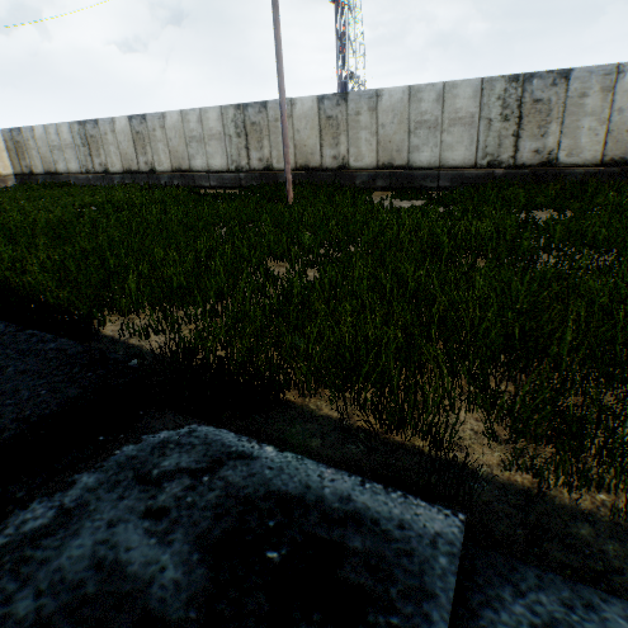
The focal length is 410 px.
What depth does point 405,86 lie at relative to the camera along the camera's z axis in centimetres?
1422

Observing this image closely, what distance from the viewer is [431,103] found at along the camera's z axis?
46.2 feet

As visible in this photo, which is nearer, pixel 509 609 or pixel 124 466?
pixel 509 609

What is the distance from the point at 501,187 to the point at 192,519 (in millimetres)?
13724

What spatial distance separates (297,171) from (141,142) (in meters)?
9.41

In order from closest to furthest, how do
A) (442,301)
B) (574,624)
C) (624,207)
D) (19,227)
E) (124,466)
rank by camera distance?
(574,624) → (124,466) → (442,301) → (624,207) → (19,227)

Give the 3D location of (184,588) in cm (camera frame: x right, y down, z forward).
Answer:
(-67, 139, 218)

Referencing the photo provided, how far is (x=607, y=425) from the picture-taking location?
3.55 m

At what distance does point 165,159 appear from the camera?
2028 centimetres

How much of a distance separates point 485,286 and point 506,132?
34.2 feet

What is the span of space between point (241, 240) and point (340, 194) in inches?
208

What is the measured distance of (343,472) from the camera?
3179mm

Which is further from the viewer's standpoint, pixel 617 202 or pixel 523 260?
pixel 617 202

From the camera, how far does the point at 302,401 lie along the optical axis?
4.27m

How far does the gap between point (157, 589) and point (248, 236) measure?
829 centimetres

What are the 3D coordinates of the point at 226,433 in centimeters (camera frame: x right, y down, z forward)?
(-77, 102, 361)

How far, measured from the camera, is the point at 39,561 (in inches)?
89.2

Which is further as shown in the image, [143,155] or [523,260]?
[143,155]

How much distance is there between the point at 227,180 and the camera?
62.7ft

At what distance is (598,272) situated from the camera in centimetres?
609

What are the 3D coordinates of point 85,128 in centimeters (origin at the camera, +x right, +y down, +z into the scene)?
(-1298, -1054, 2186)

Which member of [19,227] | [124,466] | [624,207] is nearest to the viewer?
[124,466]

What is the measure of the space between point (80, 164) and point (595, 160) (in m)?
25.5
